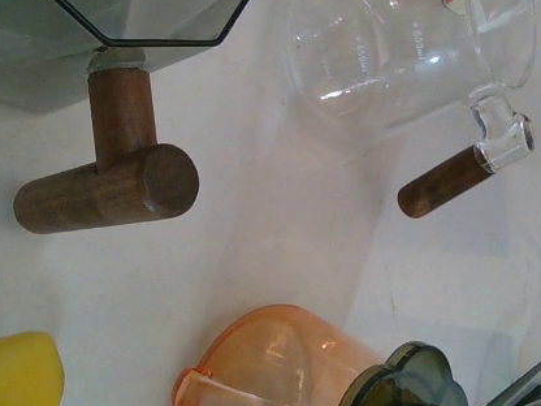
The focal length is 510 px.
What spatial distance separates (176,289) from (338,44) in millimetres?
177

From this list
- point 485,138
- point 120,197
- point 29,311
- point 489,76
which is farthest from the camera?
point 485,138

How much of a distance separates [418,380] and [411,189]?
126 millimetres

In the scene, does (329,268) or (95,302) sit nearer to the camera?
(95,302)

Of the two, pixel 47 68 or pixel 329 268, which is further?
pixel 329 268

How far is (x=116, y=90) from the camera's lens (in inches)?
5.48

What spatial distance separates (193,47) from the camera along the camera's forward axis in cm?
13.4

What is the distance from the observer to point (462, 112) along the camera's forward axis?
0.424m

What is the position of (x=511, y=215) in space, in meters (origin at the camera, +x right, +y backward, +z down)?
(0.241, -0.495, 0.013)

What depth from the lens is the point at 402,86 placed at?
263 millimetres

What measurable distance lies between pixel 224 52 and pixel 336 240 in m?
0.132

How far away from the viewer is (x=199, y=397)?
0.189 metres

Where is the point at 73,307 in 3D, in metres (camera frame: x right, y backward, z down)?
(-0.078, -0.211, 0.041)

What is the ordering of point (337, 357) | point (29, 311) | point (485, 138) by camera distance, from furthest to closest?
point (337, 357), point (485, 138), point (29, 311)

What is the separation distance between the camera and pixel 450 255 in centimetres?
41.3

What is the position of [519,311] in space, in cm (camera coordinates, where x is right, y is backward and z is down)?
(25.3, -50.8, 11.1)

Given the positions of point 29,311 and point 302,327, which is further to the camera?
point 302,327

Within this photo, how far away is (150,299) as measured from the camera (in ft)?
0.766

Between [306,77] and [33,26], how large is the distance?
0.193 m

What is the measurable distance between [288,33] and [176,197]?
183mm

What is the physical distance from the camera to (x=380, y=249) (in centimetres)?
34.7

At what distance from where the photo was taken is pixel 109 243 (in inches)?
8.67

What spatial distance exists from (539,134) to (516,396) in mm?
276
